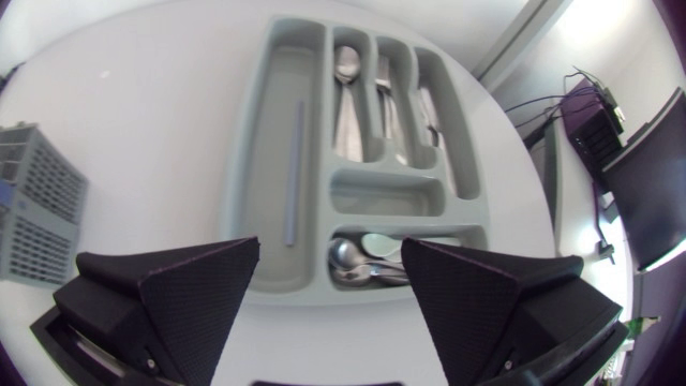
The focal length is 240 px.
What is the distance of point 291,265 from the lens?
8.43 inches

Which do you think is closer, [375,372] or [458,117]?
[375,372]

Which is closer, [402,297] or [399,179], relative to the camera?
[402,297]

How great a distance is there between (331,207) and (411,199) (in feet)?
0.350

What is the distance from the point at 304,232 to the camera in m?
0.227

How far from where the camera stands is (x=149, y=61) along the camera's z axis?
0.273 metres

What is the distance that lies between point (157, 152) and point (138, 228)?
8.9 cm

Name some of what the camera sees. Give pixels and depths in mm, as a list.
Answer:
- slim blue-grey stick [295,173]: 254 mm
- grey drawer tray [249,161]: 243 mm

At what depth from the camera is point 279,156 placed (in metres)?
0.259

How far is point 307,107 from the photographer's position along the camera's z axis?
0.969 ft

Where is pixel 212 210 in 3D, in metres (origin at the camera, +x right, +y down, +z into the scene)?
(-0.118, 0.029, 0.217)

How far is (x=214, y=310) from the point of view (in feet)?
0.216

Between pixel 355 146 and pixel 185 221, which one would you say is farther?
pixel 355 146

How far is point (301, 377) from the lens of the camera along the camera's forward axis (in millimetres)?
171

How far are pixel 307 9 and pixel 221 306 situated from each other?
524 millimetres

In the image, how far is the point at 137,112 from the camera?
0.776 feet

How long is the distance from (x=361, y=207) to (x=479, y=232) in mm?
145

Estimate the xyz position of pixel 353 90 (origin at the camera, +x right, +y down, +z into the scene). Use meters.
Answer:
(0.027, -0.124, 0.320)
